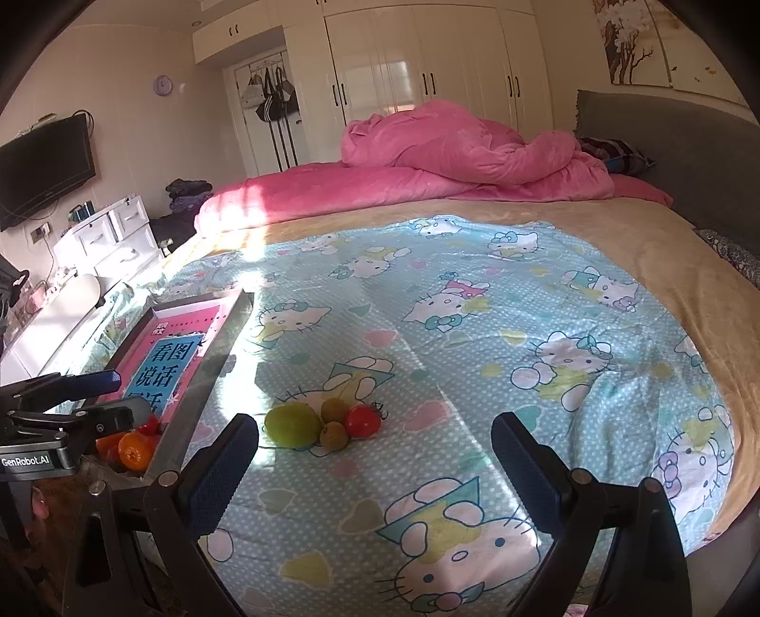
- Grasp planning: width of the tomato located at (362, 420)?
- 2.9 centimetres
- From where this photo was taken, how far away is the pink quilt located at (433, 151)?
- 63.1 centimetres
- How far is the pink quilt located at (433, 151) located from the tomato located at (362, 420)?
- 68.9 centimetres
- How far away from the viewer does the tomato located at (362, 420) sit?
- 21.9 centimetres
